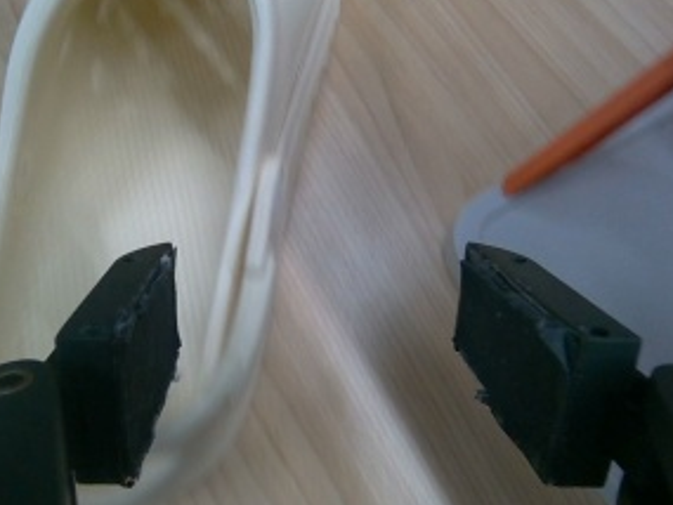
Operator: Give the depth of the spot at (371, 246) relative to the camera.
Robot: 0.201 m.
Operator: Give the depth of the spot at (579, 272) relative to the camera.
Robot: 0.197 m.
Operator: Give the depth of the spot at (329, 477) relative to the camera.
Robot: 0.175 m.
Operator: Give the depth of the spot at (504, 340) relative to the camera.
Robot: 0.089 m.
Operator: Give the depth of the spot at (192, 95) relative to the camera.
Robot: 0.216 m.
